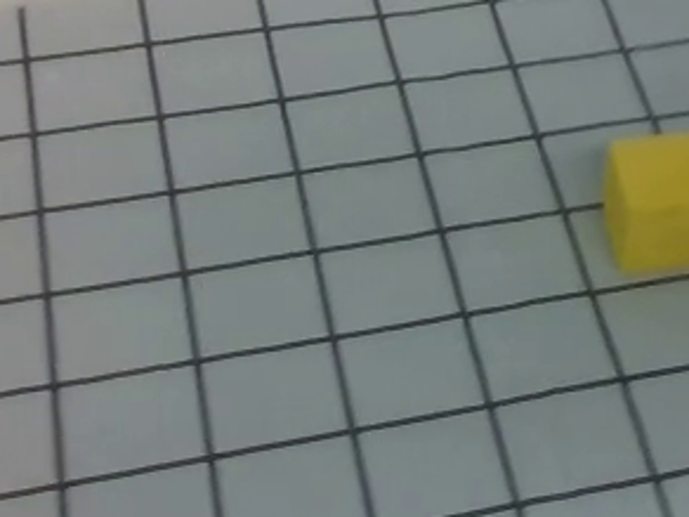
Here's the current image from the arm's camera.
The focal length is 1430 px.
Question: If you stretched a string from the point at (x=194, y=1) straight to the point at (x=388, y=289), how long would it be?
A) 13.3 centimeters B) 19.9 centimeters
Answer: B

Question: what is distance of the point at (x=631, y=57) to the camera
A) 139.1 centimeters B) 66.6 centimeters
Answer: B

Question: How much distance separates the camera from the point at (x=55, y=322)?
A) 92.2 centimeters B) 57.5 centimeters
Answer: B

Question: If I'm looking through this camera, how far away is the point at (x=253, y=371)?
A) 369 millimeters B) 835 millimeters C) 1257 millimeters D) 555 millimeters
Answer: D

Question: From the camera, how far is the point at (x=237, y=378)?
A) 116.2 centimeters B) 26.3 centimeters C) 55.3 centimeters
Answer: C

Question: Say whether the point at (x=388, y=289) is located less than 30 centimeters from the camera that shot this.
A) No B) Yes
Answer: A

